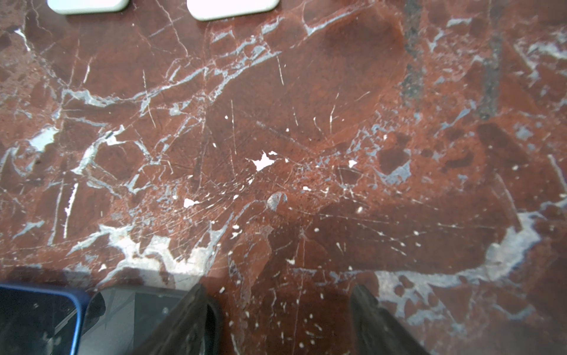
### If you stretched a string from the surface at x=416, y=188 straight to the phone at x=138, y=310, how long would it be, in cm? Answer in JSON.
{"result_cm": 16.0}

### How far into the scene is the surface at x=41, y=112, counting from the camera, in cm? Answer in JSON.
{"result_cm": 14.5}

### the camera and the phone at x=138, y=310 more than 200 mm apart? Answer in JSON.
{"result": false}

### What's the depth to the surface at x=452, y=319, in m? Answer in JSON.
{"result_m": 0.097}

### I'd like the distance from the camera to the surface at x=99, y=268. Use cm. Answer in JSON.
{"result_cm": 11.8}

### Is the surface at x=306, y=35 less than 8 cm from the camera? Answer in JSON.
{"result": false}

